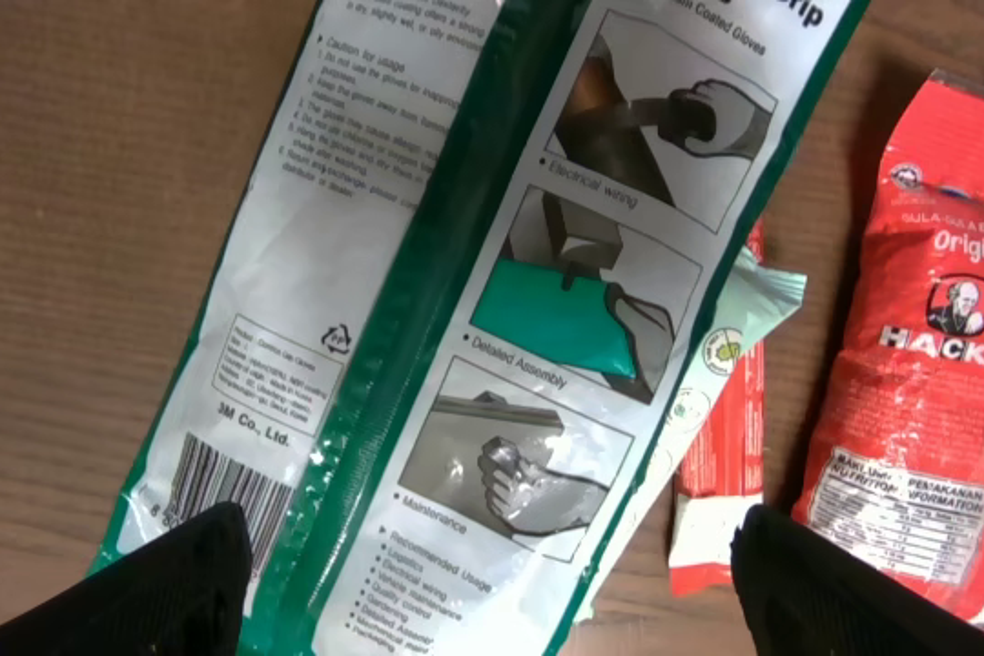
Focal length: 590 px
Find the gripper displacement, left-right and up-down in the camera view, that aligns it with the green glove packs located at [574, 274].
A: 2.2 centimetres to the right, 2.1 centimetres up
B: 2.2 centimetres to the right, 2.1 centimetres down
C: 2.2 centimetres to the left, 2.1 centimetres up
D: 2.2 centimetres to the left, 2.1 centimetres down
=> A
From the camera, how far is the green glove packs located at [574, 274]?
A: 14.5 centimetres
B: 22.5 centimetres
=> A
